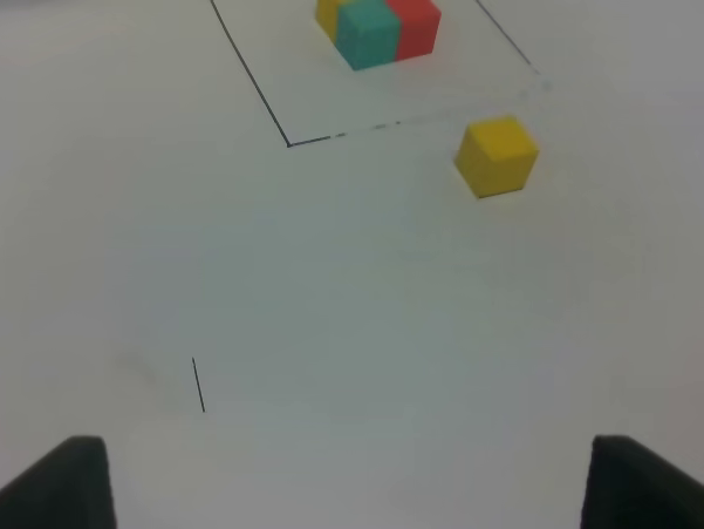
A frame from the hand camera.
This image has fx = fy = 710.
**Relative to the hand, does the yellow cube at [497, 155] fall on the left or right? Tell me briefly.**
From what I can see, right.

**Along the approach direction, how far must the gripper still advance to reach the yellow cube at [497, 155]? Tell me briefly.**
Around 0.389 m to go.

